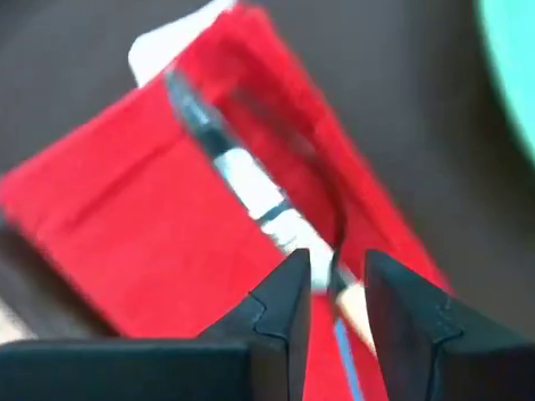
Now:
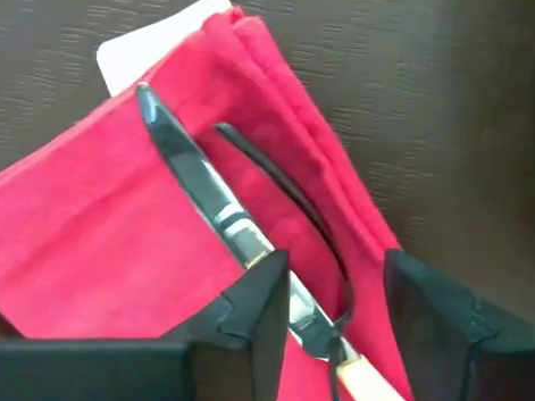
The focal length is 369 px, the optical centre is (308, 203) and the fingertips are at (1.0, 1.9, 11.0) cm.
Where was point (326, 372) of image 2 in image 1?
[328, 303]
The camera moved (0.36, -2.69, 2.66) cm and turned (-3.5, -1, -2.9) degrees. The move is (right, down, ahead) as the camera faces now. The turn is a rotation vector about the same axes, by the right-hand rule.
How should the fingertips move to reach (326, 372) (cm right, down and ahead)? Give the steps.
Match in image 1: (328, 303)
Lens distortion: small
Without the rotation = (328, 303) rotated by (3.5, 1, 2.9) degrees = (330, 280)
Disparity in y = 280 - 372 = -92 px
Pixels from centre = 280 - 203 = 77 px
Depth = (focal length * move down - pixels from centre * move ahead) / disparity = (369 * (-2.69) - 77 * 2.66) / (-92) = (-992.61 - 204.82) / (-92) = -1197.43 / (-92) = 13.0 cm
Right of the camera = (x - centre x) * depth / focal length = (326 - 308) * 13.0 / 369 = 0.6 cm
Down from the camera = (y - centre y) * depth / focal length = (372 - 203) * 13.0 / 369 = 6.0 cm
From the fingertips = (right, down, depth) - fingertips = (0.6, 6.0, 13.0) - (1.0, 1.9, 11.0) = (-0.4, 4.1, 2.0) cm
Would the fingertips close on that exact spot? no
